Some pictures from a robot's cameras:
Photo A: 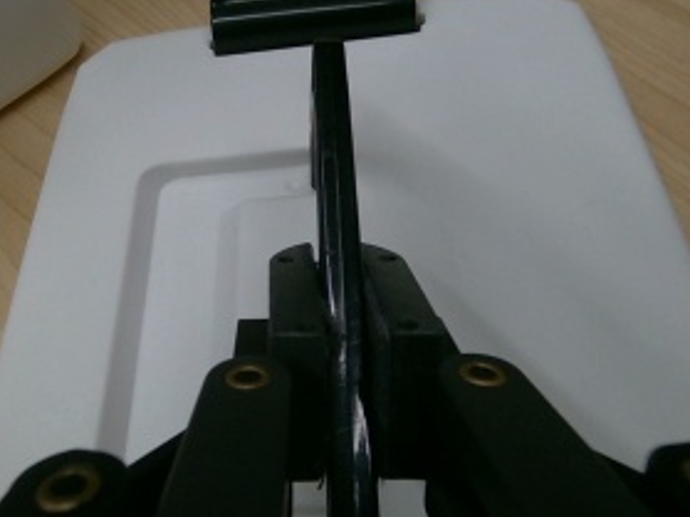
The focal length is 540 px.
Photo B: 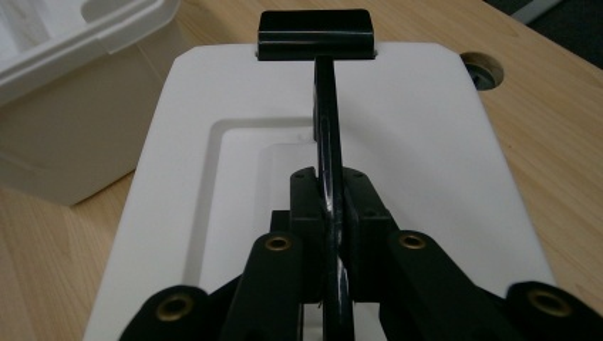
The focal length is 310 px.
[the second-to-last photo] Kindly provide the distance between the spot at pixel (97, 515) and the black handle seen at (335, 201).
approx. 0.064 m
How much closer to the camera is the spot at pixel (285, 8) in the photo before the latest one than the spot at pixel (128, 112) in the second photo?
0.093 m
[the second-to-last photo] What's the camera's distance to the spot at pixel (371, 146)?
approx. 0.189 m
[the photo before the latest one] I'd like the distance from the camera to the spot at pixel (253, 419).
approx. 0.061 m
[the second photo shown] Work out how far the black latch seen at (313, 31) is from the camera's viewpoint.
approx. 0.134 m
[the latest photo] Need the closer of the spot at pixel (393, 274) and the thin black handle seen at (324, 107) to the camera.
the spot at pixel (393, 274)
